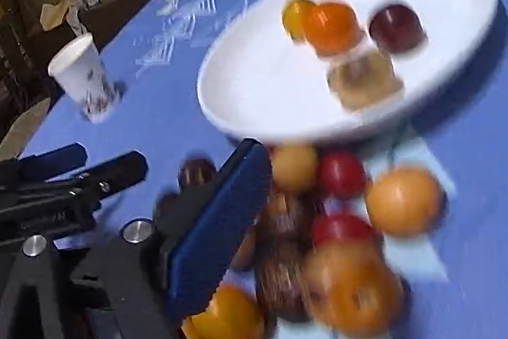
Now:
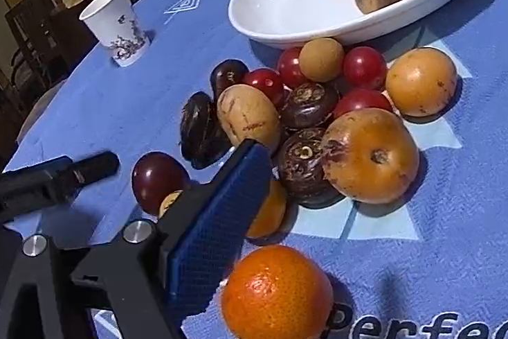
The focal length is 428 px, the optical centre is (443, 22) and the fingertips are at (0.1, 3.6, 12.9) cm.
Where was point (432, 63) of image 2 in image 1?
[416, 184]
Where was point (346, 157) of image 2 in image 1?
[326, 299]
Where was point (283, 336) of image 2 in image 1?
out of view
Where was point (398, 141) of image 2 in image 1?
[380, 283]
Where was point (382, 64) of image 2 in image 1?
[361, 174]
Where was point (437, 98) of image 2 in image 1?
[421, 222]
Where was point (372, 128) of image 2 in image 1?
[352, 273]
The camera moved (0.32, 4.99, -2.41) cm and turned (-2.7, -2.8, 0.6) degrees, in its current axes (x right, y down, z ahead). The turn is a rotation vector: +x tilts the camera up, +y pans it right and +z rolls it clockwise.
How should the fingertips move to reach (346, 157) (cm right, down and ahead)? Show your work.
Match in image 1: (326, 299)
Lens distortion: too large to triangulate
Estimated depth ~ 17.1 cm
Right of the camera ~ -4.1 cm
Down from the camera ~ 5.7 cm
Offset = (right, down, depth) - fingertips = (-4.1, 5.7, 17.1) - (0.1, 3.6, 12.9) = (-4.2, 2.1, 4.2) cm
Between the fingers? no
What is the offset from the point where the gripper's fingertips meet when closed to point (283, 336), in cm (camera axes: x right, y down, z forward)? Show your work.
Match in image 1: out of view, so can't triangulate
Estimated depth ~ 11.1 cm
Right of the camera ~ -5.6 cm
Down from the camera ~ 10.9 cm
Offset = (right, down, depth) - fingertips = (-5.6, 10.9, 11.1) - (0.1, 3.6, 12.9) = (-5.7, 7.3, -1.8) cm
Between the fingers? no
